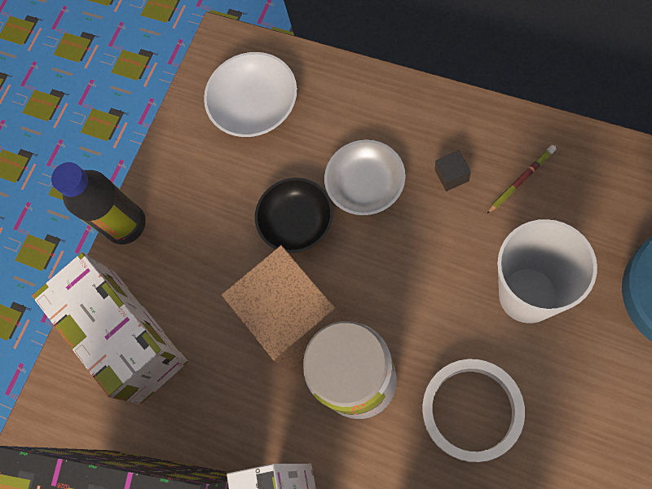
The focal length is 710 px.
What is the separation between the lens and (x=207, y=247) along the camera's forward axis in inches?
30.46

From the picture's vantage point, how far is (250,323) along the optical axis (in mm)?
662

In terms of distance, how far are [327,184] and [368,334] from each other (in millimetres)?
222

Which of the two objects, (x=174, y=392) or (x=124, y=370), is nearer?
(x=124, y=370)

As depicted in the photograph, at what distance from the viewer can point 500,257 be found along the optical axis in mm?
613

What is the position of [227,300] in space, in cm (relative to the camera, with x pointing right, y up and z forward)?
(-9.3, -5.3, 67.2)

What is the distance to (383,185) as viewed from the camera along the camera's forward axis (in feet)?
2.506

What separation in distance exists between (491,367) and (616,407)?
0.404 ft

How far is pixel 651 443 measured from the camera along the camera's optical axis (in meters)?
0.660

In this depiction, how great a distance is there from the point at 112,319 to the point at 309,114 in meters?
0.312

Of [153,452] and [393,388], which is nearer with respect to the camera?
[393,388]

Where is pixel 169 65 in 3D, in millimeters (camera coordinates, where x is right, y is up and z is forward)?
(-405, 464, 1848)

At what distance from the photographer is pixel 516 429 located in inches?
25.83

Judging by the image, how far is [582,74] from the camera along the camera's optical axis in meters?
0.992

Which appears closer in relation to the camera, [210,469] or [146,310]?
[210,469]

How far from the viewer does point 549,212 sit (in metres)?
0.736

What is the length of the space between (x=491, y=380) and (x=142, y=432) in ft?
1.160
